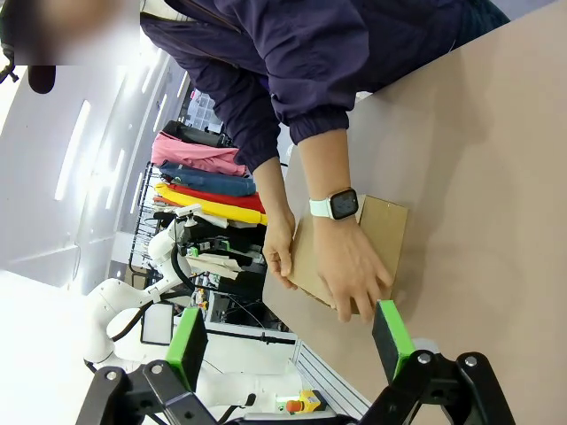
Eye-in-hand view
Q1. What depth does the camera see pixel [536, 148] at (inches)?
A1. That's 10.9 inches.

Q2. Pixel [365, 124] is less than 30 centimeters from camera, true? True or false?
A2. False.

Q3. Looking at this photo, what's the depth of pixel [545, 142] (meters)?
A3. About 0.266 meters from the camera.

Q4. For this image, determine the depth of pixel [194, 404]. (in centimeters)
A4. That's 8.1 centimeters.

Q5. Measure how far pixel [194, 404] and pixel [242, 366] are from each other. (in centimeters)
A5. About 125.3 centimeters.

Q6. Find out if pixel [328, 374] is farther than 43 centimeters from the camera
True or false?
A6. True.

